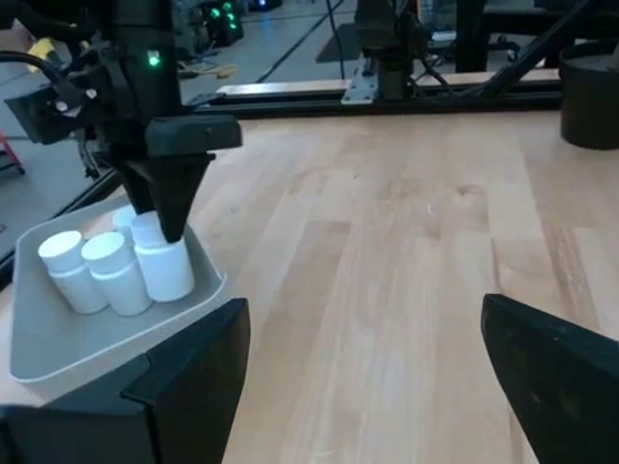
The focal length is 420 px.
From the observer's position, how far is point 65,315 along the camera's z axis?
38.5 cm

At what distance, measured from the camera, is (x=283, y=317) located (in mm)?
361

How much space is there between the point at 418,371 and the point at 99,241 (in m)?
0.281

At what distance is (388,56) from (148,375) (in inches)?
25.53

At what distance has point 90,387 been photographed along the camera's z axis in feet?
0.211

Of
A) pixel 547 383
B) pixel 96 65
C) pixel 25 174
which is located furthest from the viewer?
pixel 25 174

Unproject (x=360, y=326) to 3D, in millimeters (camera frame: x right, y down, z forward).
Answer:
(42, 78, 340)

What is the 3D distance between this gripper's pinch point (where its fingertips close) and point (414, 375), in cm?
21.4

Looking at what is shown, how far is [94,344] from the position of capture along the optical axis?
366 millimetres

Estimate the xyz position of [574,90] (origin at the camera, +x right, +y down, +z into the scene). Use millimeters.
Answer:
(305, -163, 467)

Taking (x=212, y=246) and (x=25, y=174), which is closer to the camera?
(x=212, y=246)

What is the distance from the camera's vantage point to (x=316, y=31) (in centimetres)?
472.5

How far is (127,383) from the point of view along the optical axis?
0.212ft

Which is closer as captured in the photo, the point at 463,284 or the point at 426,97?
the point at 463,284

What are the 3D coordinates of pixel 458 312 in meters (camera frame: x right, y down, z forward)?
(0.121, 0.066, 0.334)

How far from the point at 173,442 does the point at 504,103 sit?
66.3 cm

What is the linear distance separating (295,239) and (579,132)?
367mm

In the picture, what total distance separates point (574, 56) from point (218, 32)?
16.800 ft

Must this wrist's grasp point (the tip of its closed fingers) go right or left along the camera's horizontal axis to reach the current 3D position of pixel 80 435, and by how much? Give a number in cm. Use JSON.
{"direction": "left", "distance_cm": 3.9}

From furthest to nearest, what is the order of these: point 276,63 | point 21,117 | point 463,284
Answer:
point 276,63
point 463,284
point 21,117

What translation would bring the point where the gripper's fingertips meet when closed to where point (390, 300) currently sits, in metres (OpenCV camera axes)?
(0.055, 0.039, 0.248)

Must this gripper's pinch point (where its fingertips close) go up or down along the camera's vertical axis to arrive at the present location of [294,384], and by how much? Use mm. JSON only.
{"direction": "down", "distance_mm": 92}

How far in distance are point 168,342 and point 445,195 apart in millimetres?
434

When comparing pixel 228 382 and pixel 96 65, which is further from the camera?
pixel 96 65

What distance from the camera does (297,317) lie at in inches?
14.13

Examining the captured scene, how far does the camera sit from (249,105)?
2.500 feet

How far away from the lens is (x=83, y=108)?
275 mm
